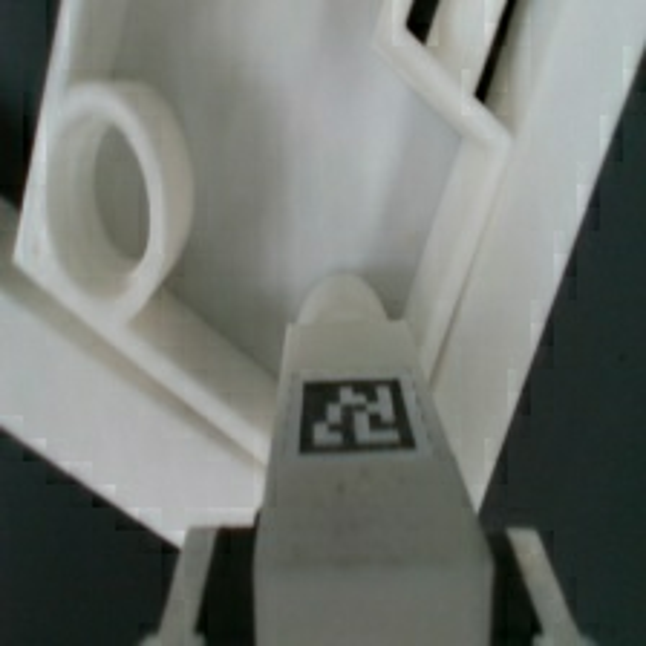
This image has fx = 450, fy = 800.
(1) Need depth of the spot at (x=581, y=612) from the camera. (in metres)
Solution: Roughly 0.166 m.
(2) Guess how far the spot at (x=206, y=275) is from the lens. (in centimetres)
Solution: 14.1 cm, roughly.
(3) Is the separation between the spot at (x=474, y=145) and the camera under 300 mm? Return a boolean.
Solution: True
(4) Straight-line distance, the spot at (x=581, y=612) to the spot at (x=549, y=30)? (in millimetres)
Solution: Around 121 mm, point to point.
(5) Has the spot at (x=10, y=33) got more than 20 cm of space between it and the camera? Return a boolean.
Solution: False
